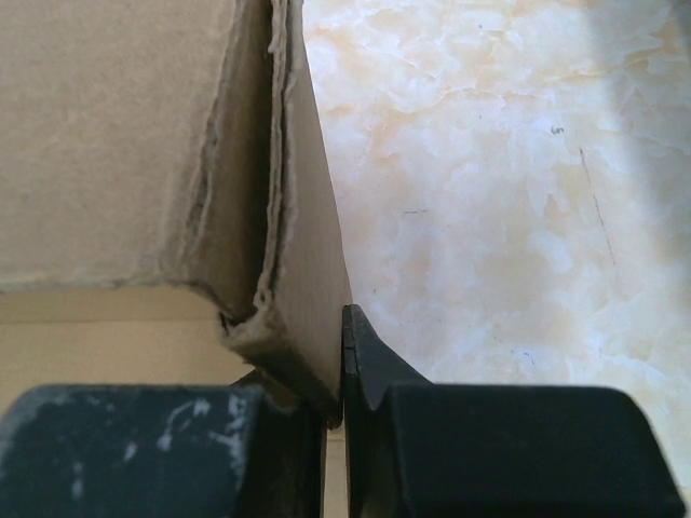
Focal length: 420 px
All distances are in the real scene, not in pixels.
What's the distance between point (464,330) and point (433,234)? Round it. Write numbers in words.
Five centimetres
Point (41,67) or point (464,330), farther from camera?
Point (464,330)
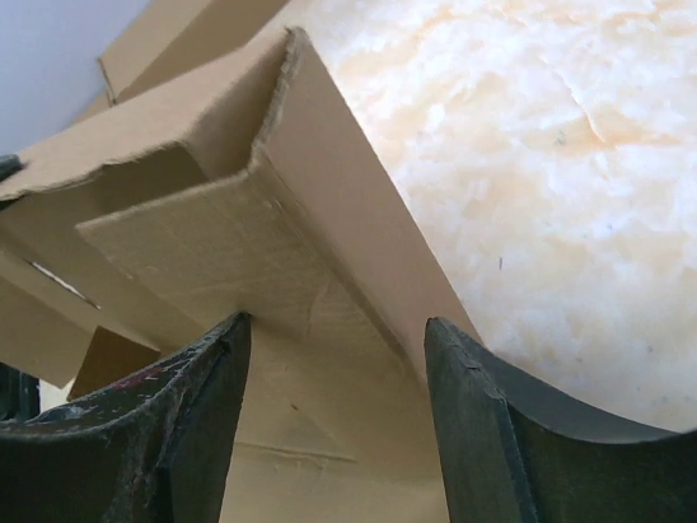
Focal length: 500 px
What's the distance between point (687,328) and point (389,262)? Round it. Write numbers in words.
Fourteen centimetres
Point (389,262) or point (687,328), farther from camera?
Point (687,328)
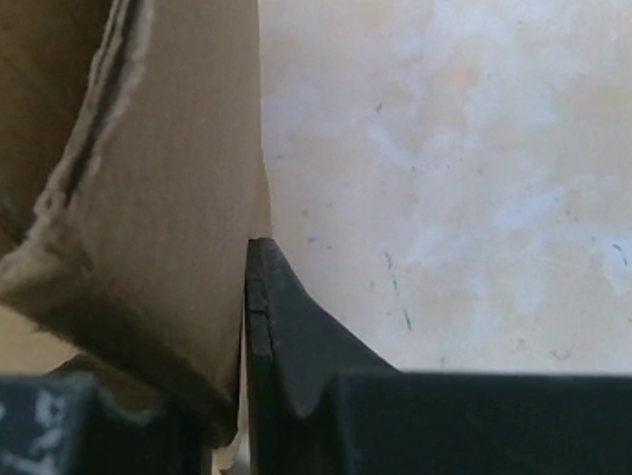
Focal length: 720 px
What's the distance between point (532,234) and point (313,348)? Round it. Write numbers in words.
Fifteen centimetres
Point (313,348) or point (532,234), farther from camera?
Point (532,234)
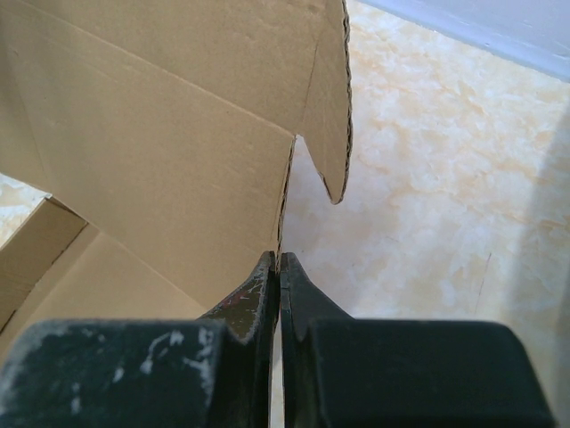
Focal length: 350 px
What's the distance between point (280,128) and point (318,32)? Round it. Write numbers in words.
Four centimetres
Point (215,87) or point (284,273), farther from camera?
Point (215,87)
